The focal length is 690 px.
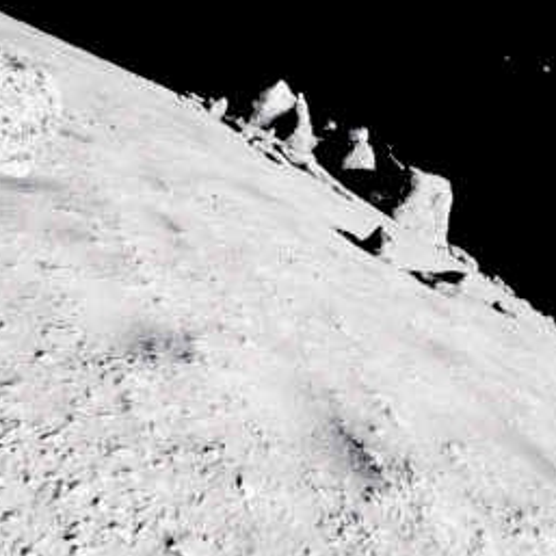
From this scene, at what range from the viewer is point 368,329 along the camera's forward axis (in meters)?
5.92

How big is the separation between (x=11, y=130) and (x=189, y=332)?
2040 millimetres

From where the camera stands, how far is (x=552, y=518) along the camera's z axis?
4.04m

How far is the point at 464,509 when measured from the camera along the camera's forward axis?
3505 millimetres

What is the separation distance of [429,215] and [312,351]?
74.9ft

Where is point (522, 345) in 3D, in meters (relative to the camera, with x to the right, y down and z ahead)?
(3.45, 0.87, 10.27)

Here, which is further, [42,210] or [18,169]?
[18,169]

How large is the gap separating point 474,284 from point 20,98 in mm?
12784

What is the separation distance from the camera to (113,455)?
7.88 ft

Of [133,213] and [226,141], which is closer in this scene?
[133,213]

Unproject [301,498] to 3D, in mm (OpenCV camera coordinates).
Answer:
(84, 813, 2792)

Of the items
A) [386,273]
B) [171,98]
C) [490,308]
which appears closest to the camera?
[386,273]

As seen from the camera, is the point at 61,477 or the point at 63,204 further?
the point at 63,204

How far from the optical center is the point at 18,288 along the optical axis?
10.6 ft

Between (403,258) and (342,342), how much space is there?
7.52 metres

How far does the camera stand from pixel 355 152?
95.2 ft

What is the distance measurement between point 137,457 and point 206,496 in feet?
0.88

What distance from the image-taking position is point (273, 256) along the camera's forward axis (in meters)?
6.63

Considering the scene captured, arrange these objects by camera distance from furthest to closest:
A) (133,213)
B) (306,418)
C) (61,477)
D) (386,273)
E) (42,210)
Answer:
(386,273) > (133,213) > (42,210) > (306,418) > (61,477)

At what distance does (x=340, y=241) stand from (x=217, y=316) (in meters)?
5.98

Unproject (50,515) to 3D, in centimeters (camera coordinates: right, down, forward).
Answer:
(-63, 64, 198)

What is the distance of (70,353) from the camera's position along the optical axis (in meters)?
2.91

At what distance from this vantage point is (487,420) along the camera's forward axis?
209 inches
